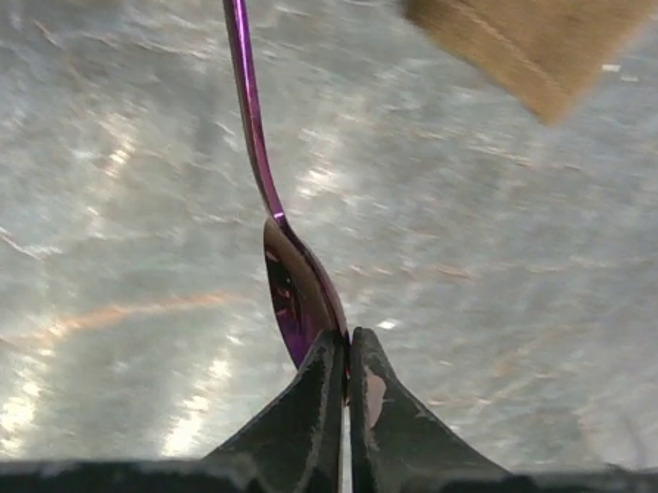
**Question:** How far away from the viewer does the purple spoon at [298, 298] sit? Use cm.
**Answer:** 15.1

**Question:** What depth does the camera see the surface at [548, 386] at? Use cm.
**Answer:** 38.7

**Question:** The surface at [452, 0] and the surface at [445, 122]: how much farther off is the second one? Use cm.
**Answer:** 6.3

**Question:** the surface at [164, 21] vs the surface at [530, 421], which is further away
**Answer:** surface at [530, 421]

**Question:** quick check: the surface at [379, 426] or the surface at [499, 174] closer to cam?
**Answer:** surface at [379, 426]

